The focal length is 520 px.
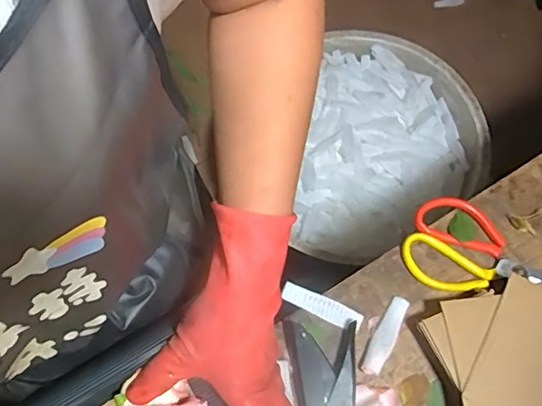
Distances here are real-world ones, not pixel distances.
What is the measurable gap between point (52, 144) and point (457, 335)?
453 millimetres

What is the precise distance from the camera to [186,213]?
0.459m

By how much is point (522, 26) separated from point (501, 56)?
12.8 cm

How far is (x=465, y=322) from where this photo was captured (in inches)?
20.76

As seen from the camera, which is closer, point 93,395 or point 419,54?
point 93,395

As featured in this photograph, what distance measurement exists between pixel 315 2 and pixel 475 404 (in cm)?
39.3

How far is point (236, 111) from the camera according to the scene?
369 mm

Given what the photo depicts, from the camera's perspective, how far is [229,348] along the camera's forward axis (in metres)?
0.362

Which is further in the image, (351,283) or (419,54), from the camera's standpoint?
(419,54)

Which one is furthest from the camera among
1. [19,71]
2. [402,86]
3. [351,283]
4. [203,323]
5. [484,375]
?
[402,86]

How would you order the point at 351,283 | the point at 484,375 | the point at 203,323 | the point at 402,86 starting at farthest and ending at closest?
the point at 402,86
the point at 351,283
the point at 484,375
the point at 203,323

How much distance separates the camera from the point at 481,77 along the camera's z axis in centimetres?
170.3

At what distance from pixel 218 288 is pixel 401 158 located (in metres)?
0.874

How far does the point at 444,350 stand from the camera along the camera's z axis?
0.518 meters

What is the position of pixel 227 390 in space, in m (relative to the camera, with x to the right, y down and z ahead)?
(-0.032, 0.139, 0.368)

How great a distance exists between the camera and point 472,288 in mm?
570

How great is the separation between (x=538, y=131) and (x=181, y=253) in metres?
1.421

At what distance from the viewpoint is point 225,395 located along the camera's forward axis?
0.368 meters

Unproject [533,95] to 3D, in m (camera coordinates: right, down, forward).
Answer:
(0.770, -0.308, 1.629)

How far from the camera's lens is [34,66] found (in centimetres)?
17.9

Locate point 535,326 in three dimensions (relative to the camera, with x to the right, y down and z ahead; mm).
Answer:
(270, 128, 538)

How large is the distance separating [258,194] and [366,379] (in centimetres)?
28.6

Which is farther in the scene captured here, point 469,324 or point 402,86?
point 402,86
